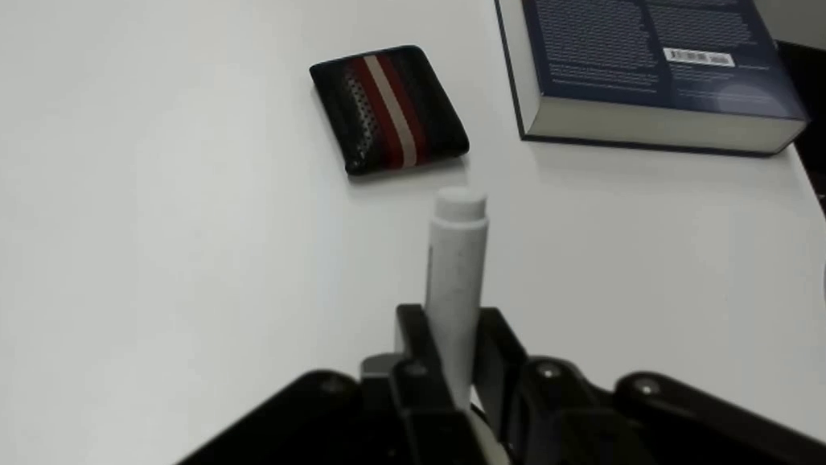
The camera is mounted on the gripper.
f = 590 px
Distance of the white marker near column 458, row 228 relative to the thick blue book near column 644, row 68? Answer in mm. 378 millimetres
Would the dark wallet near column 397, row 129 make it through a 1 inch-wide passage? nope
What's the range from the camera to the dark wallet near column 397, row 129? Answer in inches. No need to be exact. 16 inches
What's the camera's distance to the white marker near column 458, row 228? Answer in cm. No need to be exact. 15 centimetres
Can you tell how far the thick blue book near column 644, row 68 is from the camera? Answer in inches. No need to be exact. 17 inches
